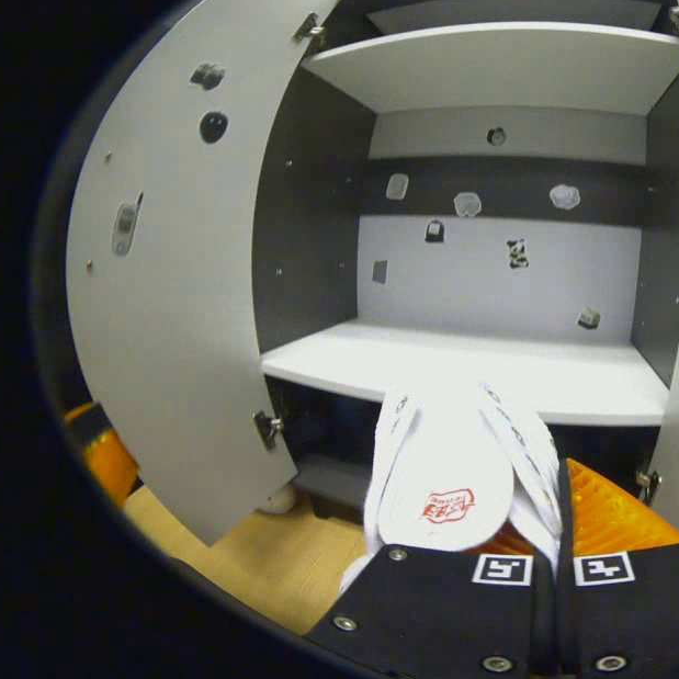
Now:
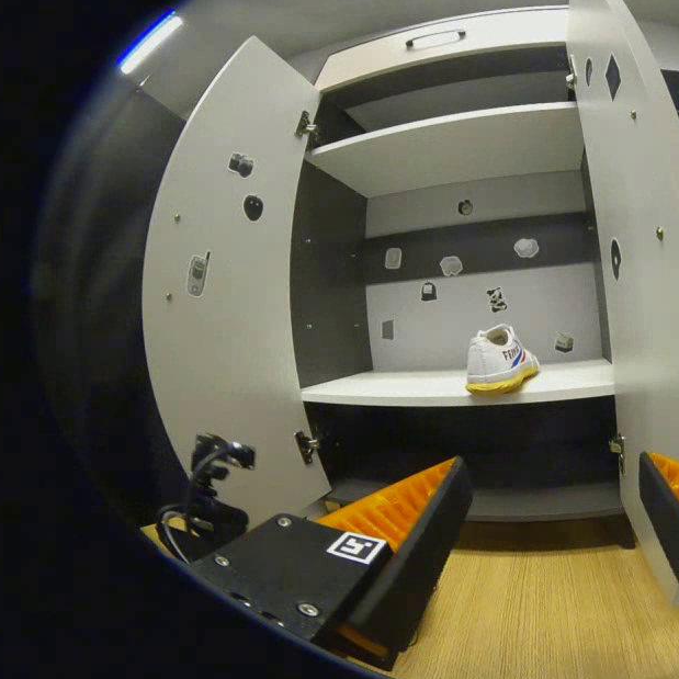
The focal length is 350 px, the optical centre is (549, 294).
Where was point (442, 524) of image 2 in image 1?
on the gripper
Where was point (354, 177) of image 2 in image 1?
[363, 88]
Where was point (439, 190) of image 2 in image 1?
[468, 112]
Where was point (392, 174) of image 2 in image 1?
[412, 89]
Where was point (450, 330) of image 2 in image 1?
[454, 282]
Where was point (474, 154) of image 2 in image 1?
[523, 70]
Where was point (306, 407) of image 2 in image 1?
[267, 381]
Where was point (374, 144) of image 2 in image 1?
[394, 50]
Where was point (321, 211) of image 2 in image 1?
[312, 127]
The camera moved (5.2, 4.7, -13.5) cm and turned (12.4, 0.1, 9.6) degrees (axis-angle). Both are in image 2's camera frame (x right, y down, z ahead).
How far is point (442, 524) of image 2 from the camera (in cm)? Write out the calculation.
Same point in image 1: it moves with the camera, so can't triangulate
Depth ≈ 9.8 cm
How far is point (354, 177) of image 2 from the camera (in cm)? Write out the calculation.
Same point in image 1: (363, 88)
Lens distortion: too large to triangulate
Depth ≈ 60.2 cm
